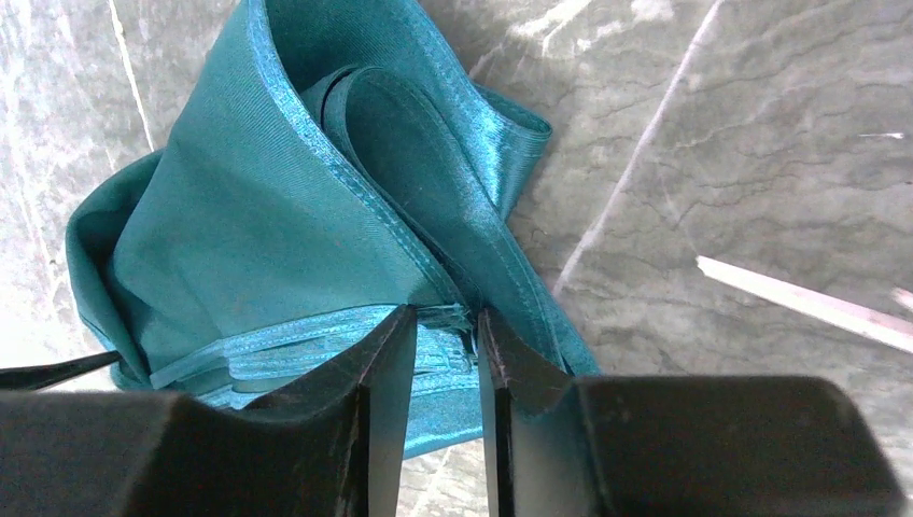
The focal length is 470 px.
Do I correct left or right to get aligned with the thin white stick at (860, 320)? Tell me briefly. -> It's right for the thin white stick at (860, 320).
